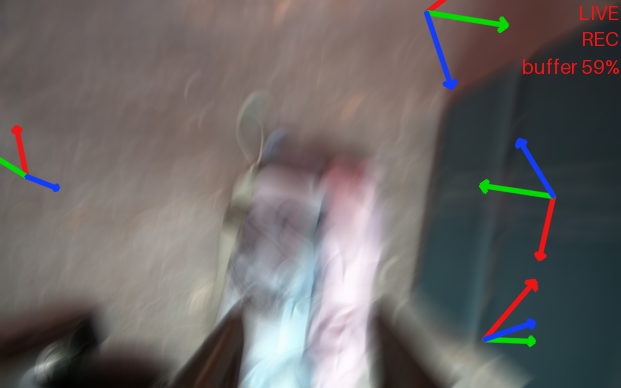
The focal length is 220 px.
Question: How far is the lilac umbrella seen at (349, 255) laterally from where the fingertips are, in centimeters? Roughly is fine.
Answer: right by 3 centimetres

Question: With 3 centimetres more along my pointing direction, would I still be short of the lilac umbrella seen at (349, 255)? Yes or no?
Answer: yes

